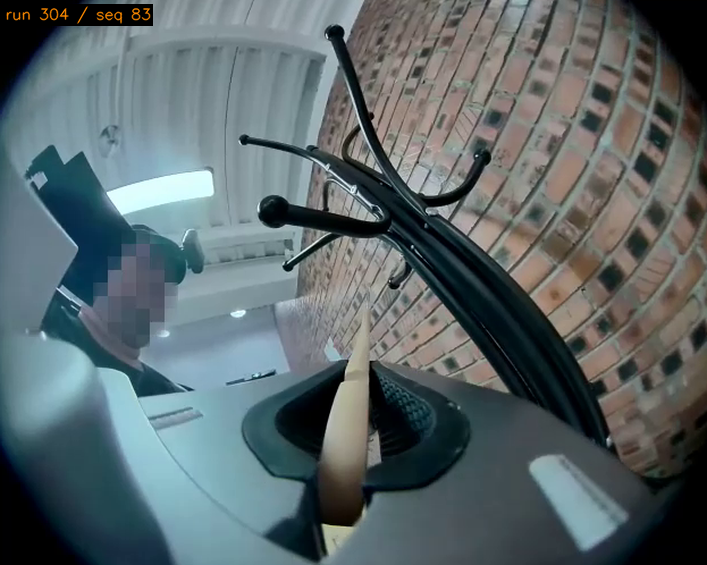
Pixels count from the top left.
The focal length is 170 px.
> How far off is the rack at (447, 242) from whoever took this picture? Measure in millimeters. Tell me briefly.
The rack at (447, 242) sits about 120 mm away.
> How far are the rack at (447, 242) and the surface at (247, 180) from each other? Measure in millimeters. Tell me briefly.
About 1638 mm, straight-line.
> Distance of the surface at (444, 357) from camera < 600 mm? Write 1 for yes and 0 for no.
1
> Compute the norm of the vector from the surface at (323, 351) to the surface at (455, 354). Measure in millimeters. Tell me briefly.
About 1243 mm, straight-line.
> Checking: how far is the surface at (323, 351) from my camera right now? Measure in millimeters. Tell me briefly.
1448 mm from the camera.
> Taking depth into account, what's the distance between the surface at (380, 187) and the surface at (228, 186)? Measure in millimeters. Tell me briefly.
Straight line: 1576 mm.
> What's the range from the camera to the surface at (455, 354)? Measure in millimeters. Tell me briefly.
405 mm or so.
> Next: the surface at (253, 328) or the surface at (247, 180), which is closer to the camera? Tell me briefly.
The surface at (247, 180) sits closer.
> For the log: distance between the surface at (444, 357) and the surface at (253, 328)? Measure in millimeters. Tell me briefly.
They're about 4620 mm apart.
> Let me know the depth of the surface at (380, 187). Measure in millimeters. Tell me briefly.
Roughly 173 mm from the viewpoint.
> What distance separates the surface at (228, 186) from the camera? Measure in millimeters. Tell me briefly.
Looks like 1123 mm.
